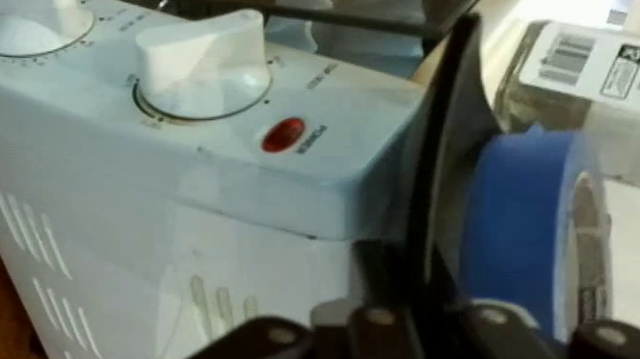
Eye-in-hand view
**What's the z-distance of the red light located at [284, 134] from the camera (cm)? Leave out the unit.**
19.2

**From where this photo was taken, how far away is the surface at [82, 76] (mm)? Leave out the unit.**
216

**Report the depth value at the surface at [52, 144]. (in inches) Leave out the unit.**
8.6

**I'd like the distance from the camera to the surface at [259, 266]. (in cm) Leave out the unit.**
20.3

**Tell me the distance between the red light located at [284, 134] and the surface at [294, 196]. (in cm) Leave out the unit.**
1.9

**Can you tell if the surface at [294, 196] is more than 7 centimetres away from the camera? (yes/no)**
Yes

